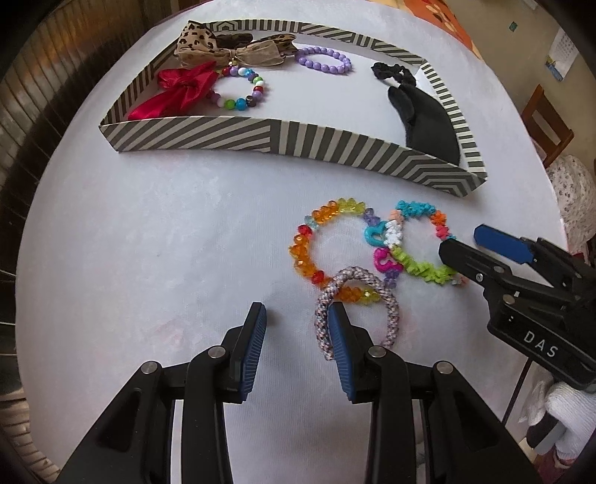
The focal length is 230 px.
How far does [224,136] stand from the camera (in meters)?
0.138

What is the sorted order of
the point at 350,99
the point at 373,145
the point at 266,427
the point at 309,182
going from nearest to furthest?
the point at 266,427 → the point at 373,145 → the point at 309,182 → the point at 350,99

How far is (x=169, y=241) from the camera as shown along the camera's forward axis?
0.132 metres

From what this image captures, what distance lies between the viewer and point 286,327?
0.418ft

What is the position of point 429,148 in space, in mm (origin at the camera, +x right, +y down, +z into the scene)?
(107, -83, 151)

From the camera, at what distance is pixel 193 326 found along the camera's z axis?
4.74 inches

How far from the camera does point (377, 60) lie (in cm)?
22.7

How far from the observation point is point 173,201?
13.9 centimetres

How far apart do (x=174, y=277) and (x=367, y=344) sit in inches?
4.52

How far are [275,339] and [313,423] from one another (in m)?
0.062

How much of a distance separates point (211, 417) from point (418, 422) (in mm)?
157

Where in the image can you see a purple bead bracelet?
(324,61)

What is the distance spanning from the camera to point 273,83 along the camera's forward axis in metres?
0.182

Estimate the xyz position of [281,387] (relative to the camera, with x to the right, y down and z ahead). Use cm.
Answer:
(-1.0, 8.1, 11.7)

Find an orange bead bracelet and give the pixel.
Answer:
(309, 253)

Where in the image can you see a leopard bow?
(224,47)

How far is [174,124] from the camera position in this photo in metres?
0.123

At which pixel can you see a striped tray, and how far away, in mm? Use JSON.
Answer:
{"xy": [238, 138], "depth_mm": 139}

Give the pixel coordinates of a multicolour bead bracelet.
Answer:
(238,89)

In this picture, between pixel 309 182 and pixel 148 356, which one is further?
pixel 309 182

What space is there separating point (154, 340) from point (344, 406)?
4.93 inches

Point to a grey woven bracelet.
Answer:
[391, 317]

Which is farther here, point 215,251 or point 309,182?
point 309,182
